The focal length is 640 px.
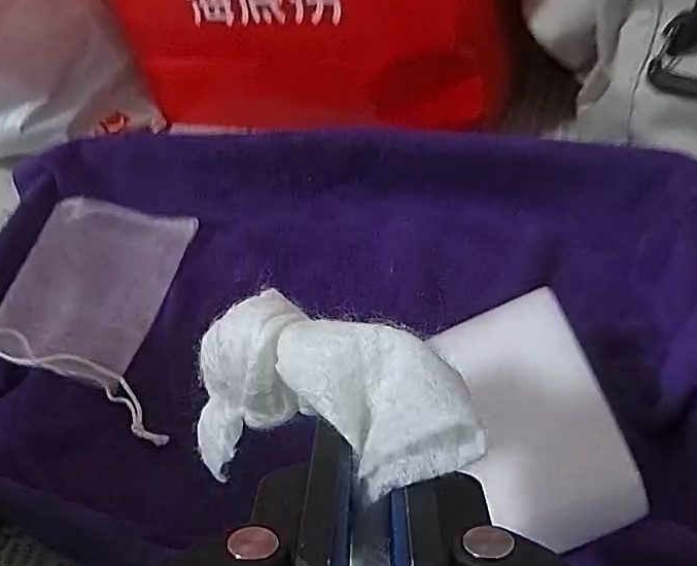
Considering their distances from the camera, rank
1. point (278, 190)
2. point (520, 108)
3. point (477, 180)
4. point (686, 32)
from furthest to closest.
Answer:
point (520, 108) → point (278, 190) → point (477, 180) → point (686, 32)

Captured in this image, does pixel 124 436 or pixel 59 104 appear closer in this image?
pixel 124 436

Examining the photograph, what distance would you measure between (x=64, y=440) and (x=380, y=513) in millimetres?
194

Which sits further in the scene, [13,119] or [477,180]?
[13,119]

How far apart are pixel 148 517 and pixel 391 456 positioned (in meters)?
0.157

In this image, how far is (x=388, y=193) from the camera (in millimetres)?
301

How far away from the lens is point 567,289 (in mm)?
250

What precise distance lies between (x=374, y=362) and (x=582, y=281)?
16.8cm

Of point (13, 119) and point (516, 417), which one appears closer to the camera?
point (516, 417)

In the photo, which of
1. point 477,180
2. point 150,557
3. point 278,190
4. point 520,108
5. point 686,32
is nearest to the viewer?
point 150,557

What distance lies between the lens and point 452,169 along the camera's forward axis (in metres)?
0.286

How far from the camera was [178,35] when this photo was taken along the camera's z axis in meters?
0.342

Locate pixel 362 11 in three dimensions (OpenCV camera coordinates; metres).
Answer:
(0.006, -0.129, 0.283)

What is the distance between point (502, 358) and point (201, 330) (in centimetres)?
13.9

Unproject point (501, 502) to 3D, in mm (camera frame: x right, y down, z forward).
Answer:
(42, 61, 163)

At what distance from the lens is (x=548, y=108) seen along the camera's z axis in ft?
1.137

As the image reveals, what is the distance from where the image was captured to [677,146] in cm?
25.2

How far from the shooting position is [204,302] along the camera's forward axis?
0.284 metres

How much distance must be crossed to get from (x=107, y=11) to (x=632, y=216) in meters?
0.349

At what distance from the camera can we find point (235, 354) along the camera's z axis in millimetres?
130

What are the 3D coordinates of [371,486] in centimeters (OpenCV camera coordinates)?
(0.4, 3.3, 10.1)

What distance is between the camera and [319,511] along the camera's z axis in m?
0.088

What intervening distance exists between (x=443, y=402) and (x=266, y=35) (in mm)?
267
